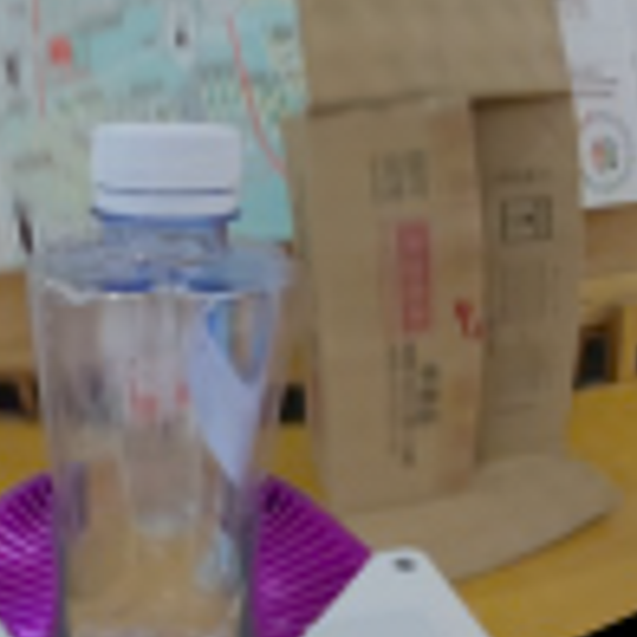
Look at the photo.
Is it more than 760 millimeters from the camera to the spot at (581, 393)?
Nope.

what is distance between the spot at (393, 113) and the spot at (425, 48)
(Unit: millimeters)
Just about 53 millimeters.

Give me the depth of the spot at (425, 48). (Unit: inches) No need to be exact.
13 inches, roughly.

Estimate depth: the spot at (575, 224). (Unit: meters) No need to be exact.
Somewhere near 0.42 meters.

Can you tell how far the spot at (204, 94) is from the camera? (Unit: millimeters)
Approximately 534 millimeters.

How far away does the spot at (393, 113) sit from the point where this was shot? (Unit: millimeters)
Roughly 342 millimeters from the viewpoint.

